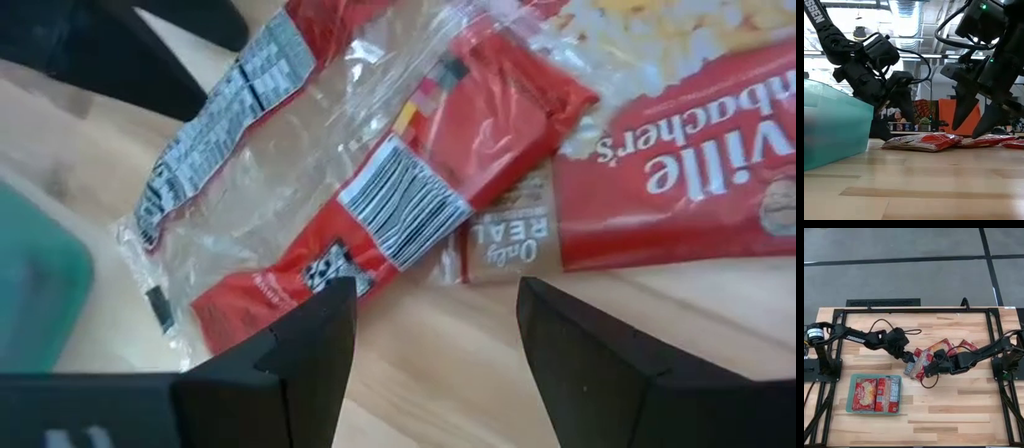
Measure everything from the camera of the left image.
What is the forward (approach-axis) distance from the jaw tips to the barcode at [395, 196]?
0.028 m
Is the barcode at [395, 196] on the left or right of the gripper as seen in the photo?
left
